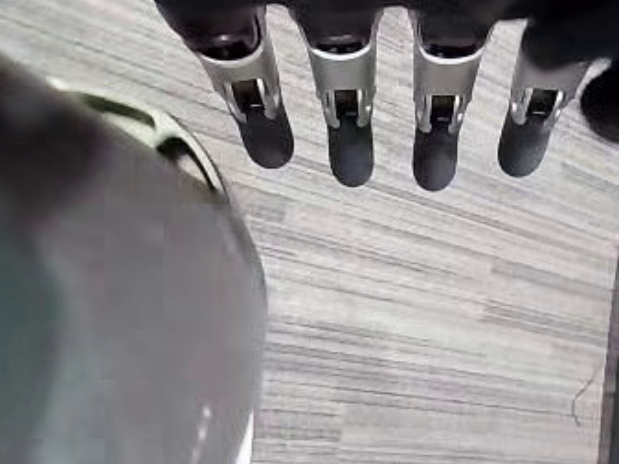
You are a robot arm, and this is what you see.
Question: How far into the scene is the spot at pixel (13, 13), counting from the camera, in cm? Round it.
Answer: 61 cm.

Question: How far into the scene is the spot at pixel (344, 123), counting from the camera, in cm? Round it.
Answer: 16 cm.

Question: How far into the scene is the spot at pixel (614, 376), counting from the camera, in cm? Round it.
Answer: 82 cm.

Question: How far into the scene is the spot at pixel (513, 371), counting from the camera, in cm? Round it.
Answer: 76 cm.

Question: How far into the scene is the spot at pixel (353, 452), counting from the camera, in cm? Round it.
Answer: 67 cm.

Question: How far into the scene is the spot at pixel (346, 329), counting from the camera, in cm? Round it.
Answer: 69 cm.

